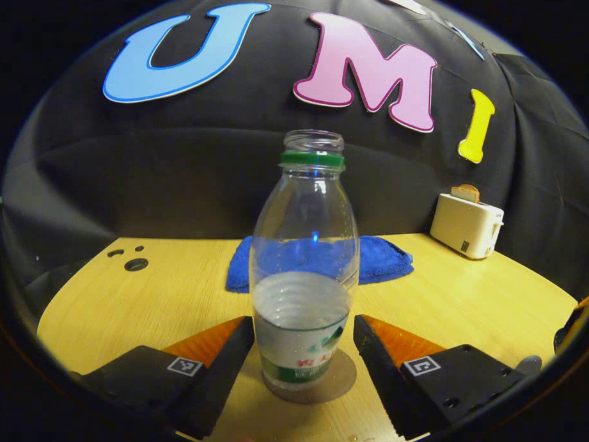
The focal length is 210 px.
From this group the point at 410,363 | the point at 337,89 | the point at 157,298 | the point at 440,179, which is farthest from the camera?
the point at 440,179

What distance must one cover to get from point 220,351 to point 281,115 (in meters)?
0.346

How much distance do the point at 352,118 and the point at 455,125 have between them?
13.03 inches

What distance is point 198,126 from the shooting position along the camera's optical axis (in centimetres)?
27.3

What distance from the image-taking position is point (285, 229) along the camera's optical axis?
0.092 metres

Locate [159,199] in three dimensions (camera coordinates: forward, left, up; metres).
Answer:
(0.323, 0.254, 0.046)

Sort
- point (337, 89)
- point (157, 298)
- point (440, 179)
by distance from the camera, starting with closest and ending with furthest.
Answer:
point (157, 298), point (337, 89), point (440, 179)

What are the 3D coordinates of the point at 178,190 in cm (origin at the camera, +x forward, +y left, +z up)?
(32.4, 20.9, 6.3)

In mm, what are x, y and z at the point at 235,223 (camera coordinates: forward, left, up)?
(383, 113, -5)

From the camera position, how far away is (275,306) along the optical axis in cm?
9.3

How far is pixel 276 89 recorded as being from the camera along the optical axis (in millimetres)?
267

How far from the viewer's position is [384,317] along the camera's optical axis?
0.209 m

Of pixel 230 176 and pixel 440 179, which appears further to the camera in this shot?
pixel 440 179

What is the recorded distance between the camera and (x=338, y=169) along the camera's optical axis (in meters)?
0.093

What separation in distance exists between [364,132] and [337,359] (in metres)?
0.395

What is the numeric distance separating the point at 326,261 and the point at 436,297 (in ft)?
0.902

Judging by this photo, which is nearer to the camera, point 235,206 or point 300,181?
point 300,181

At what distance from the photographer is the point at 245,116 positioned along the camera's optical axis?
28.2 centimetres

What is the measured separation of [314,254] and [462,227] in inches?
20.87

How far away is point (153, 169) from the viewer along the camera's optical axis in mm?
290

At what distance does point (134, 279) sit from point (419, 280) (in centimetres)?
46.8

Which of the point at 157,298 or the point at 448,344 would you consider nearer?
the point at 448,344

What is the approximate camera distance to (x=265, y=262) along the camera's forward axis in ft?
0.314
